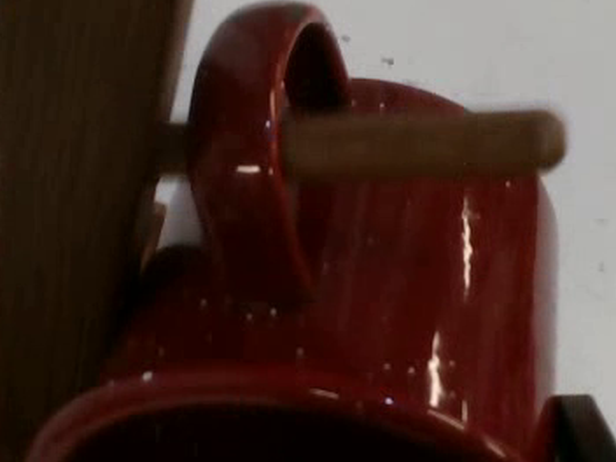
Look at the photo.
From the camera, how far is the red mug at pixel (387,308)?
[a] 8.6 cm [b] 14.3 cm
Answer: [b] 14.3 cm
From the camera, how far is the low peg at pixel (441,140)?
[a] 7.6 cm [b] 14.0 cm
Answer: [b] 14.0 cm
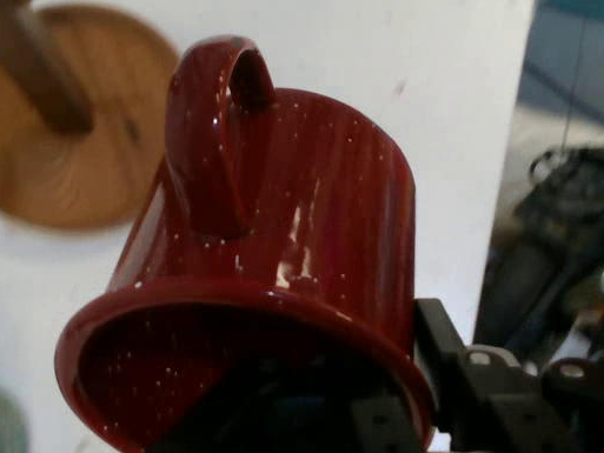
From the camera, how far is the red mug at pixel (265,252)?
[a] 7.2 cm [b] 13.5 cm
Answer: [b] 13.5 cm
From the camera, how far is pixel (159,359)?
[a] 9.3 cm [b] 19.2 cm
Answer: [b] 19.2 cm
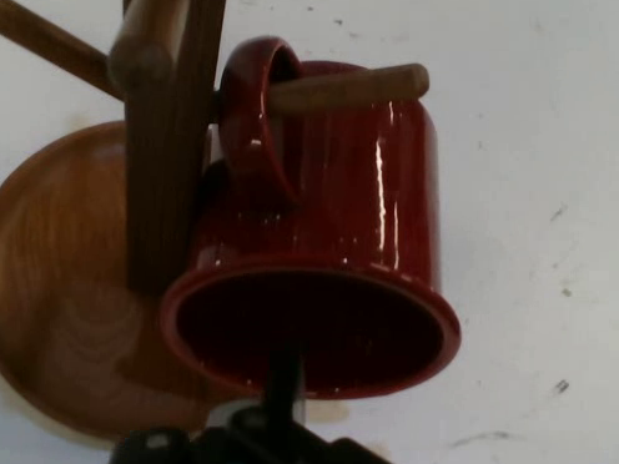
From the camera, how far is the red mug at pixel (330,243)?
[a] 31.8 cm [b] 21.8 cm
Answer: [b] 21.8 cm
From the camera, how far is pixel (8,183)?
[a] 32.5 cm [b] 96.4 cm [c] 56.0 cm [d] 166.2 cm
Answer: [a] 32.5 cm
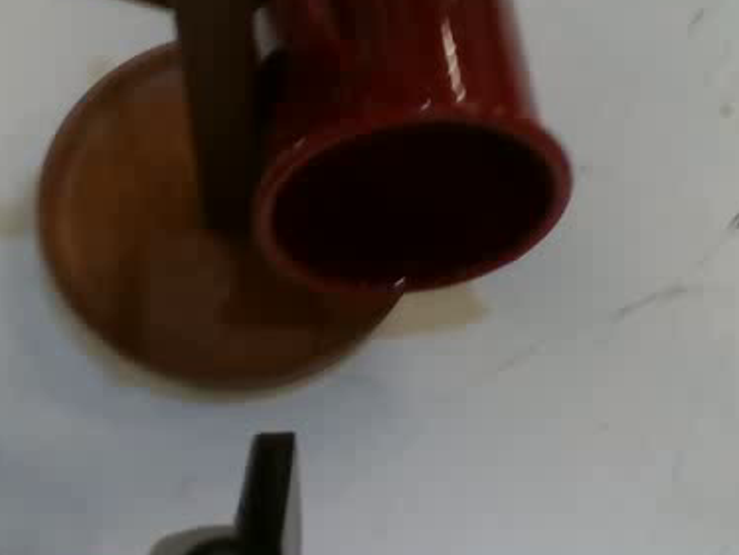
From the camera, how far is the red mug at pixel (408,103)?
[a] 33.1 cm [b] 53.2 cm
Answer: [a] 33.1 cm
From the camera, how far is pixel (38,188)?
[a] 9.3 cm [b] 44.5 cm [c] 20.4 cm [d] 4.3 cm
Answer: [b] 44.5 cm
